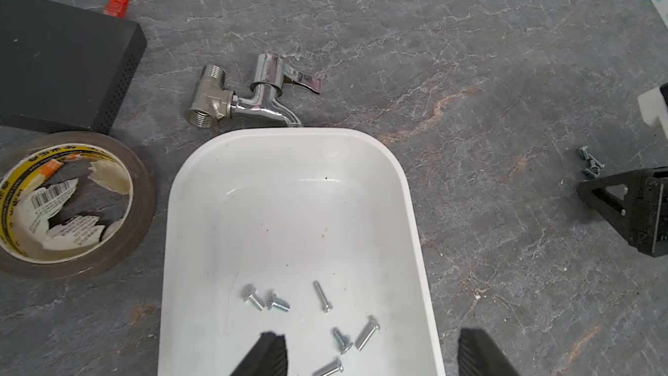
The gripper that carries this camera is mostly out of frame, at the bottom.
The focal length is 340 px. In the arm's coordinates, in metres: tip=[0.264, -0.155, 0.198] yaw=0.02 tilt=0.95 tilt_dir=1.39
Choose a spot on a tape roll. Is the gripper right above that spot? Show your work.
Tape roll: at (14, 194)
Where the gripper would land: (302, 343)
Offset right in the picture ≈ -0.208 m
Offset up in the picture ≈ 0.088 m
Picture right, in the arm's axes = (cos(yaw), sin(yaw)) = (cos(0.02), sin(0.02)) = (1.000, 0.020)
Picture up, in the arm's axes = (-sin(yaw), cos(yaw)) = (-0.020, 1.000)
Move = offset right * picture right + offset up * picture up = -0.208 * (1.000, 0.020) + 0.088 * (-0.020, 1.000) = (-0.210, 0.084) m
Target = tip + move = (0.264, -0.155) + (-0.210, 0.084) = (0.054, -0.071) m
Length of the move = sqrt((-0.210)^2 + 0.084^2) = 0.226 m
Lined up (within 0.02 m)? 0.226 >= 0.02, so no
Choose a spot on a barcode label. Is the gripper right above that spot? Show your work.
Barcode label: at (54, 190)
Where the gripper would land: (302, 343)
Offset right in the picture ≈ -0.186 m
Offset up in the picture ≈ 0.093 m
Picture right, in the arm's axes = (cos(yaw), sin(yaw)) = (cos(0.02), sin(0.02)) = (1.000, 0.020)
Picture up, in the arm's axes = (-sin(yaw), cos(yaw)) = (-0.020, 1.000)
Move = offset right * picture right + offset up * picture up = -0.186 * (1.000, 0.020) + 0.093 * (-0.020, 1.000) = (-0.188, 0.089) m
Target = tip + move = (0.264, -0.155) + (-0.188, 0.089) = (0.076, -0.066) m
Length of the move = sqrt((-0.188)^2 + 0.089^2) = 0.208 m
Lined up (within 0.02 m)? 0.208 >= 0.02, so no
